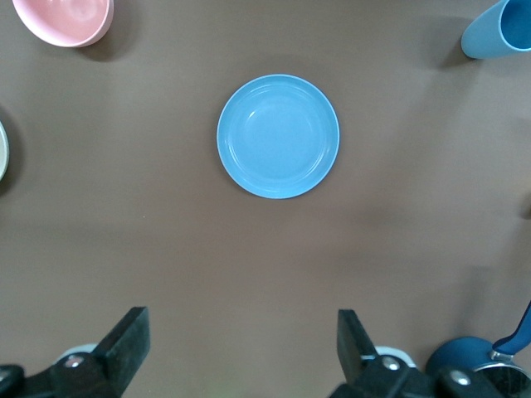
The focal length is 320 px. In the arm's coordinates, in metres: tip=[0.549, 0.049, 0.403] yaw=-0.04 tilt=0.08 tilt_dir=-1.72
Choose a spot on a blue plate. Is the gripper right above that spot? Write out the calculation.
Blue plate: at (279, 126)
Spot straight below the gripper: (260, 191)
Error right in the picture ~ 0.032 m
Error up in the picture ~ 0.107 m
Picture right, in the arm's axes = (cos(yaw), sin(yaw)) = (cos(-0.04), sin(-0.04)) = (0.999, -0.040)
Picture up, in the arm's axes = (-sin(yaw), cos(yaw)) = (0.040, 0.999)
Move = error right * picture right + error up * picture up = 0.032 * (0.999, -0.040) + 0.107 * (0.040, 0.999) = (0.036, 0.106) m
New position = tip + move = (0.549, 0.049) + (0.036, 0.106) = (0.585, 0.155) m
Length of the move = sqrt(0.036**2 + 0.106**2) = 0.112 m
Lined up (within 0.02 m)? 0.112 >= 0.02, so no
